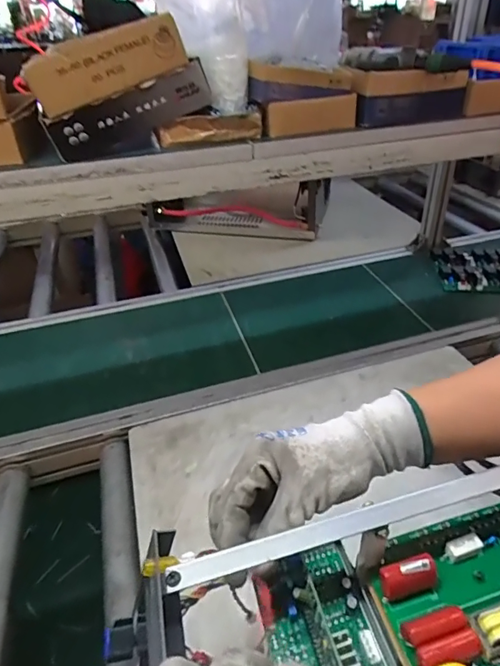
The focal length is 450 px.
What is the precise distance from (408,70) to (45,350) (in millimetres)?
809

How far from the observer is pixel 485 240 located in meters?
1.192

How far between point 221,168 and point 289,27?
0.205 meters

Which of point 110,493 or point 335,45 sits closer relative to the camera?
point 335,45

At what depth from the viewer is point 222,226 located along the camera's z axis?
1.353m

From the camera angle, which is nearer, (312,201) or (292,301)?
(292,301)

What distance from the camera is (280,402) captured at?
2.463 feet

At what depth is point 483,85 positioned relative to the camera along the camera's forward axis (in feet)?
2.142

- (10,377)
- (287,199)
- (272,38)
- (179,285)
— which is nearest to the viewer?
(272,38)

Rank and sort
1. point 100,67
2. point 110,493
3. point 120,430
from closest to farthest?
point 100,67 → point 110,493 → point 120,430

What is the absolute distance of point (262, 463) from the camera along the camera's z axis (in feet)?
1.030

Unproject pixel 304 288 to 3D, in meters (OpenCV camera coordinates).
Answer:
(0.125, -0.103, 1.038)

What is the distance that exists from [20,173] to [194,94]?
228 mm

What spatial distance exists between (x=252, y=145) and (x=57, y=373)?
584 mm

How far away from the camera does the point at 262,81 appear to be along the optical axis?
0.569 m

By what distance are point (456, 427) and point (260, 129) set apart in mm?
463

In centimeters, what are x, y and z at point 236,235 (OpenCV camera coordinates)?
(-3.8, -28.8, 132.1)

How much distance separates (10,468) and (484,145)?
89.3 cm

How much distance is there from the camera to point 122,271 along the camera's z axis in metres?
1.906

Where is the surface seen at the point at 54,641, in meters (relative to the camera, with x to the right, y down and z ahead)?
(-0.490, 0.775, 1.233)

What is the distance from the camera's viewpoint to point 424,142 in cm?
64.8

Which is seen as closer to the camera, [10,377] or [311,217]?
[10,377]

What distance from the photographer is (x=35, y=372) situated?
0.899m
